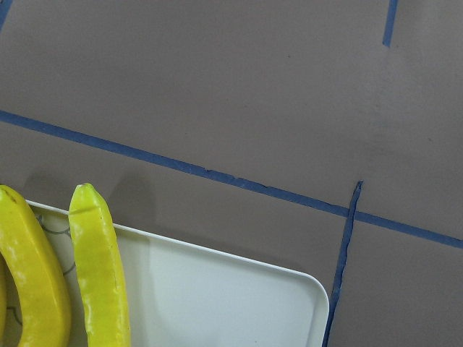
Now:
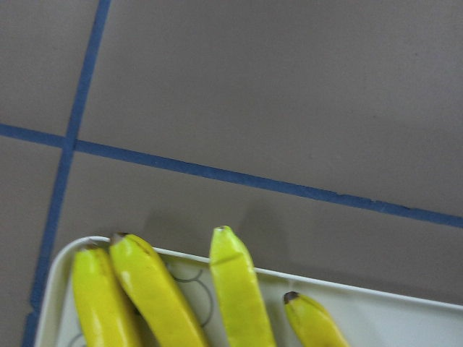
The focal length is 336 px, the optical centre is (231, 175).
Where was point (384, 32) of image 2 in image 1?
[262, 35]
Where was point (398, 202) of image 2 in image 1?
[258, 180]
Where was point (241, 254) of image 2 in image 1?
[97, 207]
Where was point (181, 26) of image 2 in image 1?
[80, 10]
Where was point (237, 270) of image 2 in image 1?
[91, 220]
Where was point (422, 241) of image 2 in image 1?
[275, 215]
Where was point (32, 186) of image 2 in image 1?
out of view
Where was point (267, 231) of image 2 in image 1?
[137, 196]
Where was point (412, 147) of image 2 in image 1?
[275, 135]
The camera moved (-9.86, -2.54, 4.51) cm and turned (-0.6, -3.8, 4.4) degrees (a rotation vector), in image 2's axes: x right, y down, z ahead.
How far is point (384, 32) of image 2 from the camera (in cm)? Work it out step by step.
Match in image 1: (262, 35)
Lens distortion: small
With the camera's turn undone = (262, 35) rotated by (0.6, 3.8, -4.4) degrees = (274, 27)
Disparity in x = 274 - 384 = -110 px
Pixels from centre = 274 - 231 = 43 px
Depth = (focal length * move right - pixels from centre * move ahead) / disparity = (336 * (-9.86) - 43 * 4.51) / (-110) = (-3312.96 - 193.93) / (-110) = -3506.89 / (-110) = 31.9 cm
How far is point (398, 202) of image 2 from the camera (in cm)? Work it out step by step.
Match in image 1: (258, 180)
Lens distortion: small
With the camera's turn undone = (258, 180) rotated by (0.6, 3.8, -4.4) degrees = (281, 174)
Disparity in x = 281 - 398 = -117 px
Pixels from centre = 281 - 231 = 50 px
Depth = (focal length * move right - pixels from centre * move ahead) / disparity = (336 * (-9.86) - 50 * 4.51) / (-117) = (-3312.96 - 225.5) / (-117) = -3538.46 / (-117) = 30.2 cm
